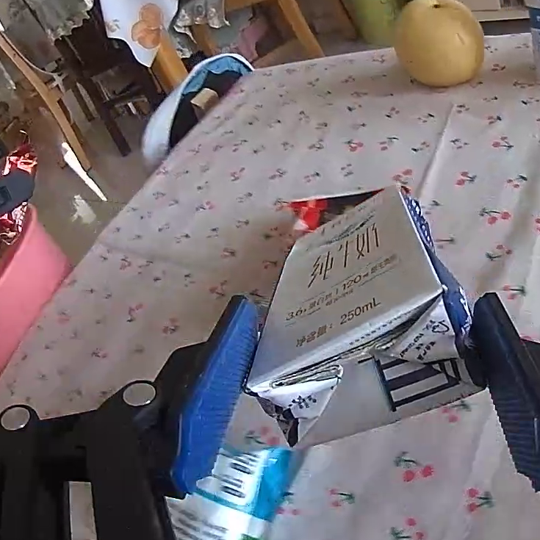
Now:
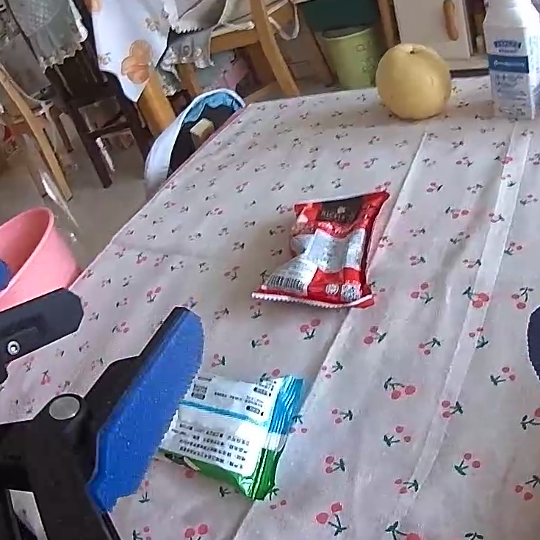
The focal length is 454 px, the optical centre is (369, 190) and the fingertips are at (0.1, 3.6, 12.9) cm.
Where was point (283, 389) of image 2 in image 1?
[267, 466]
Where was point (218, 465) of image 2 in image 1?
out of view
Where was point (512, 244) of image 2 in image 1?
out of view
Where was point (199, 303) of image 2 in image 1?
[180, 328]
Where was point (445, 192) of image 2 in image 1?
[479, 186]
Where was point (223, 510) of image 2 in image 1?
out of view
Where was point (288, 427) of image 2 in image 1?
[275, 508]
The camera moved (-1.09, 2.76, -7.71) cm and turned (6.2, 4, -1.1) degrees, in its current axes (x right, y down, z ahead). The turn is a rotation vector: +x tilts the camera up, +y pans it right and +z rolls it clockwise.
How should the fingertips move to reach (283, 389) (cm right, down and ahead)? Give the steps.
Same point in image 1: (267, 466)
Lens distortion: too large to triangulate
Depth by eye ≈ 22.8 cm
Right of the camera ≈ -4.7 cm
Down from the camera ≈ 10.9 cm
Offset = (right, down, depth) − fingertips = (-4.7, 10.9, 22.8) − (0.1, 3.6, 12.9) = (-4.8, 7.3, 9.9) cm
Between the fingers? no
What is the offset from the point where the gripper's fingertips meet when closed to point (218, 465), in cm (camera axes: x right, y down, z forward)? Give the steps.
Same point in image 1: out of view, so can't triangulate
Depth by eye ≈ 19.0 cm
Right of the camera ≈ -7.7 cm
Down from the camera ≈ 13.9 cm
Offset = (right, down, depth) − fingertips = (-7.7, 13.9, 19.0) − (0.1, 3.6, 12.9) = (-7.8, 10.3, 6.1) cm
Between the fingers? no
